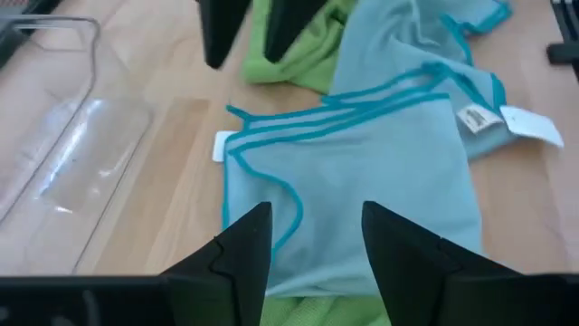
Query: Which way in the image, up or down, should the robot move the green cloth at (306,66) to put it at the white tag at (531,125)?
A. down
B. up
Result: A
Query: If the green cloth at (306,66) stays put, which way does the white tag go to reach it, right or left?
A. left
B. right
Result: A
